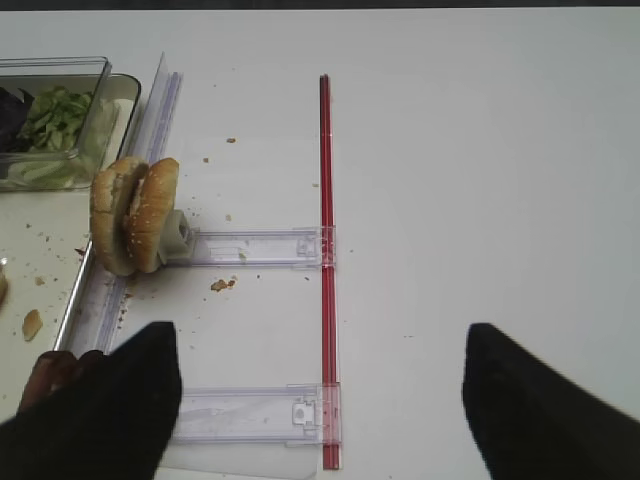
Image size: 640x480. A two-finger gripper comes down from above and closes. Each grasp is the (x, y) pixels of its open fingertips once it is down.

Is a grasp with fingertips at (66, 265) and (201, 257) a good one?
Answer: No

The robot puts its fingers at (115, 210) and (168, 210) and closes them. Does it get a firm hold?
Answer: No

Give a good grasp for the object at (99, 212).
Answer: [[87, 210], [195, 210]]

